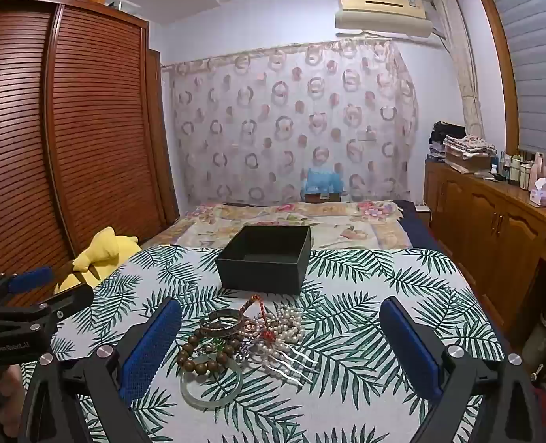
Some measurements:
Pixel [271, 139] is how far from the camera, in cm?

211.6 centimetres

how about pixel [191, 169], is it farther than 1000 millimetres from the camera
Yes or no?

yes

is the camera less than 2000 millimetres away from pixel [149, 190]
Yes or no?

yes

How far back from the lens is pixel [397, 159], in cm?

193.0 centimetres

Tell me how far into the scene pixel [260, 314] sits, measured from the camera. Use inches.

12.2 inches

